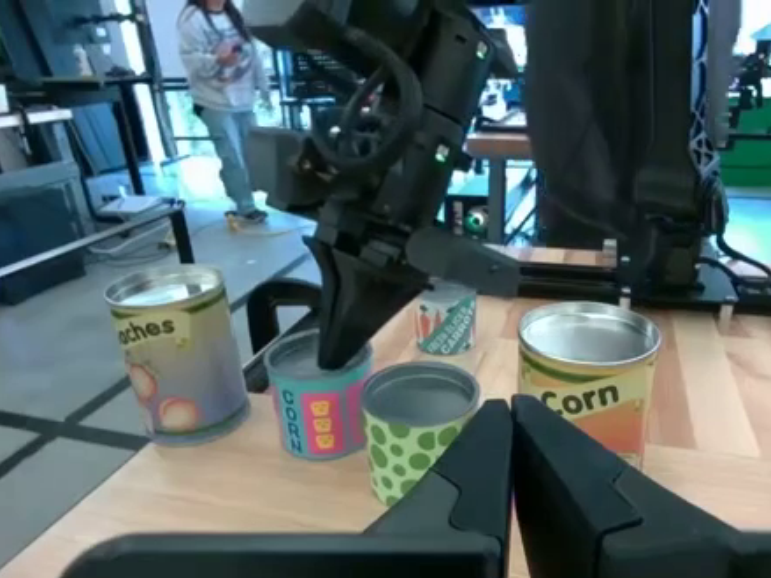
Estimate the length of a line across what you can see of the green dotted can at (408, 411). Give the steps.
Physical size ≈ 6.9 cm
Edge pixels: (367, 461), (448, 364)
Size in pixels = √((448 − 367)² + (461 − 364)²) = 126 px
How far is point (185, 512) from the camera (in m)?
0.31
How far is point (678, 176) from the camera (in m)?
0.56
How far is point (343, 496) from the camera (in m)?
0.32
